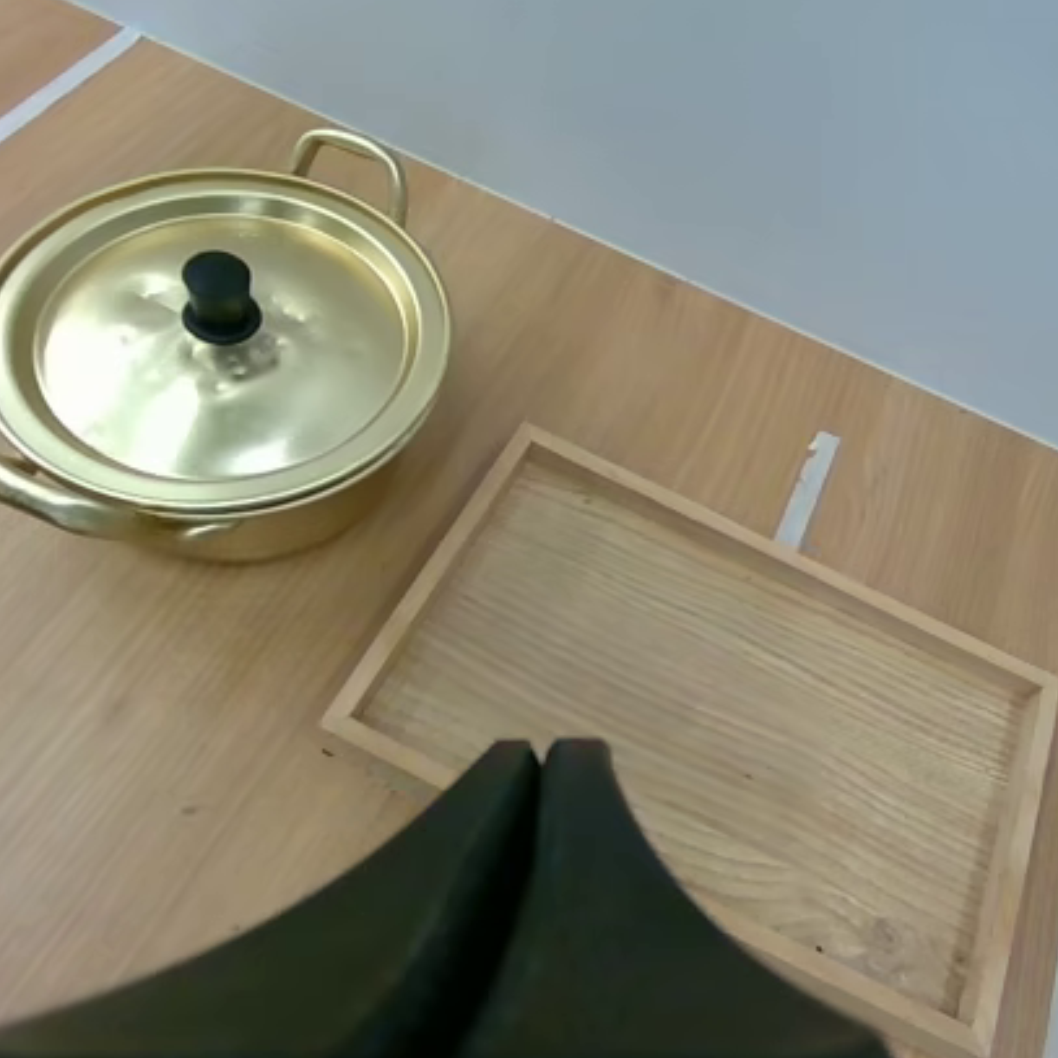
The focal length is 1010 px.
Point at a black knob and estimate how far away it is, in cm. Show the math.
Position in the image: (222, 295)
Edges: (222, 250), (222, 344)
Apparent size = 344 - 250 = 94 px
Actual size ≈ 3.4 cm
Depth = focal length · actual size / apparent size = 1010 · 3.4 / 94 = 36.5 cm
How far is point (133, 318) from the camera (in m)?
0.37
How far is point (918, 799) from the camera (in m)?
0.41
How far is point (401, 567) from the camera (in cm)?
42.2
